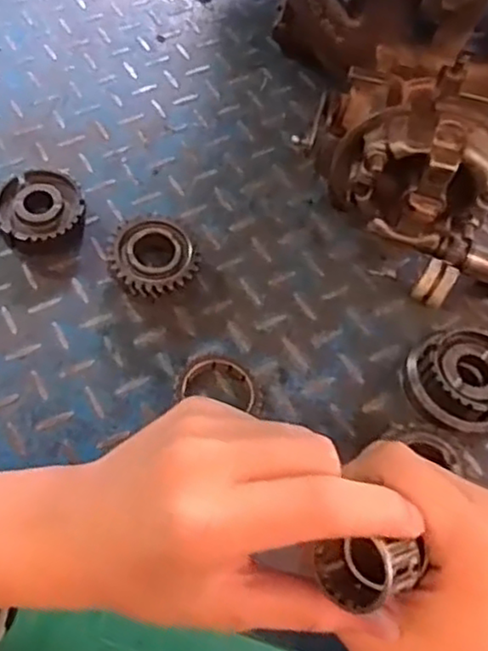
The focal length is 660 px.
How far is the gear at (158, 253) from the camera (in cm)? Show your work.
Edges: (106, 258), (199, 258)
True size ≈ 6.9 cm
Size in pixels = 199 − 106 = 93 px
Depth = focal length × true size / size in pixels = 660 × 6.9 / 93 = 49.0 cm
